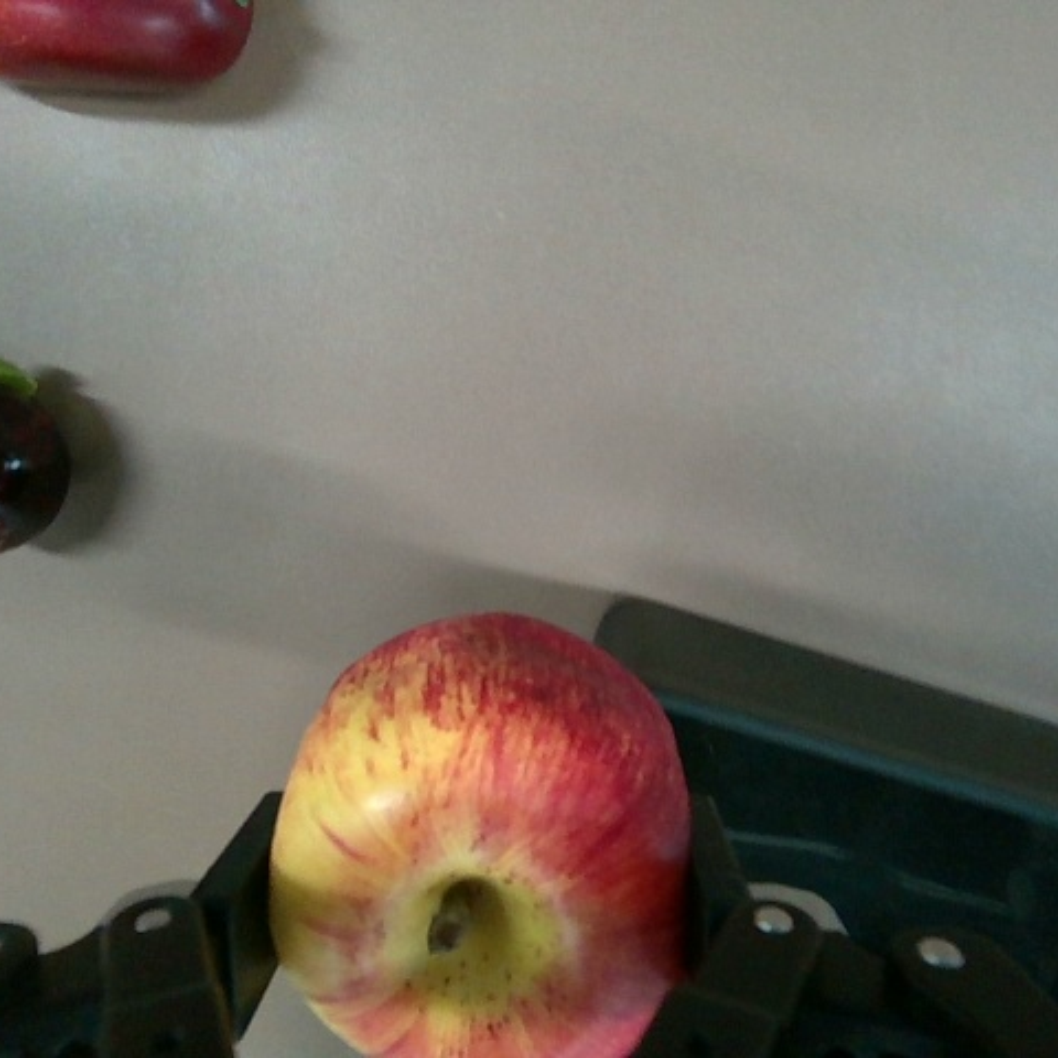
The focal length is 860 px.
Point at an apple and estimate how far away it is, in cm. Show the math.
Position in the image: (481, 849)
Endpoints: (274, 835), (688, 835)
Size in pixels = 688 - 274 = 414 px
Actual size ~ 6.4 cm
Distance from the camera = focal length * actual size / size in pixels = 860 * 6.4 / 414 = 13.3 cm
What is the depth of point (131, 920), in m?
0.11
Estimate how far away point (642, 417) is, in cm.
29.1
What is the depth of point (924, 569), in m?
0.30
